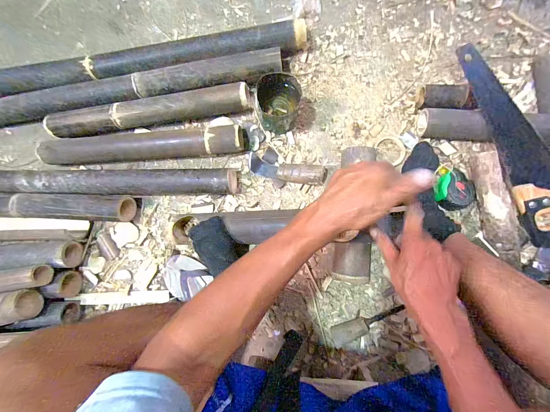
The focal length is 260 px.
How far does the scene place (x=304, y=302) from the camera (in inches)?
24.10

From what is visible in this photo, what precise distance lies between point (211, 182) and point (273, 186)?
155 mm

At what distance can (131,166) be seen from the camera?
69.5cm

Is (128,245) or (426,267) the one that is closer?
(426,267)

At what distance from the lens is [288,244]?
310mm

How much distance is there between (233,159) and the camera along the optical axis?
66.1 centimetres

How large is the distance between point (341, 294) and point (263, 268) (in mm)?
381

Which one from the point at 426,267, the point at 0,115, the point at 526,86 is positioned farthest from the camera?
the point at 0,115

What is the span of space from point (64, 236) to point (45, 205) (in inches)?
3.19

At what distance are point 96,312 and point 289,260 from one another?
636 millimetres

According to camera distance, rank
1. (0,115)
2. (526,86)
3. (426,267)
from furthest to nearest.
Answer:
(0,115) → (526,86) → (426,267)

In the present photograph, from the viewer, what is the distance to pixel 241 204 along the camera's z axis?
651mm

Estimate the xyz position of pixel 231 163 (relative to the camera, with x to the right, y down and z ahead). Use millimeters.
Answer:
(-115, -112, 666)

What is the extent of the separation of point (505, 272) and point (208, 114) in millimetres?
683

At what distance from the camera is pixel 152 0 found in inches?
28.16

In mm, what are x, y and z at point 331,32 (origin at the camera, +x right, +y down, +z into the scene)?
(147, -450, 662)

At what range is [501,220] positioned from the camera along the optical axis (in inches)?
20.15

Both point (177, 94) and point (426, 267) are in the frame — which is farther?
point (177, 94)

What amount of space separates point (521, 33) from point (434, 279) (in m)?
0.703

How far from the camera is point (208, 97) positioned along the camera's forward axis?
0.639 metres

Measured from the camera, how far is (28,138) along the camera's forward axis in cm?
71.3

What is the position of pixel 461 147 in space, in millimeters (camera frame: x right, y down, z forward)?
(435, -137, 596)
